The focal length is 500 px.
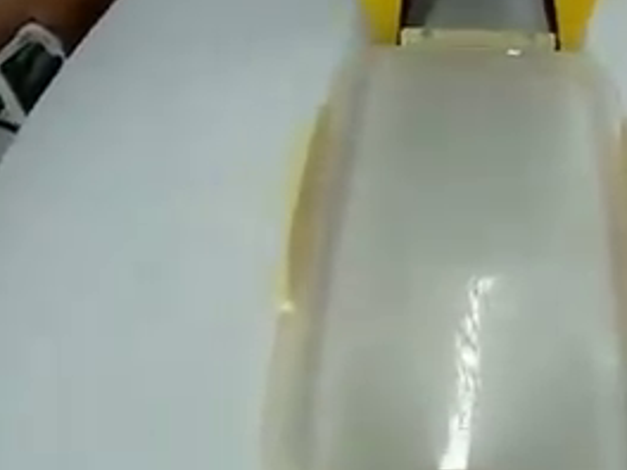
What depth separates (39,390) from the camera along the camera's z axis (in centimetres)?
16.9

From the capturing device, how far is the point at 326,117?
0.645ft

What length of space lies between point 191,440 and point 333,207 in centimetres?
9.0

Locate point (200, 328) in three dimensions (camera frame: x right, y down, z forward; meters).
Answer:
(-0.038, 0.030, 0.162)

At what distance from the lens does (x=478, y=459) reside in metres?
0.119

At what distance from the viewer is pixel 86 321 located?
0.582 feet

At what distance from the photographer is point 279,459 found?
13.4cm

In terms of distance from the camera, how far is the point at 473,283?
147 millimetres

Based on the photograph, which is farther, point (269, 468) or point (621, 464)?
point (269, 468)

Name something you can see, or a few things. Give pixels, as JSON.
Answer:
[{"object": "clear plastic food container", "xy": [471, 297]}]

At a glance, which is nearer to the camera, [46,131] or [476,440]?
[476,440]

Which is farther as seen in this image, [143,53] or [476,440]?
[143,53]

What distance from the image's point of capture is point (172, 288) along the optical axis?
0.569ft

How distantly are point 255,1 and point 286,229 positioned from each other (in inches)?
6.28

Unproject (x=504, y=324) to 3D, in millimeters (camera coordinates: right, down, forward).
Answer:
(56, 26, 138)

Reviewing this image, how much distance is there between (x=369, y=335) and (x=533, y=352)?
49 mm

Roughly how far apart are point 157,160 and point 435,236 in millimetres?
124

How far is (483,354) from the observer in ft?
0.443
